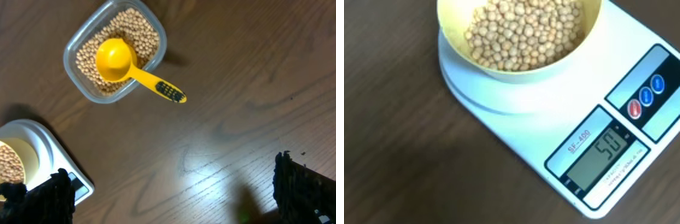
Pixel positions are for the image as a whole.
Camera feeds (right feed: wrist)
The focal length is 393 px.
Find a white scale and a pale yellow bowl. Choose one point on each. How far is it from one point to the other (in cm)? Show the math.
White scale: at (649, 120), depth ~ 31.4 cm
Pale yellow bowl: at (519, 6), depth ~ 31.6 cm
Offset in the image plane ~ 14.0 cm
Depth offset = 31.6 - 31.4 = 0.2 cm
Straight-line distance = sqrt(offset in the image plane**2 + depth offset**2) = sqrt(14.0**2 + 0.2**2) = 14.0 cm
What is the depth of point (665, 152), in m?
0.322
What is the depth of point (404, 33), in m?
0.377
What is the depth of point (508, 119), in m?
0.318
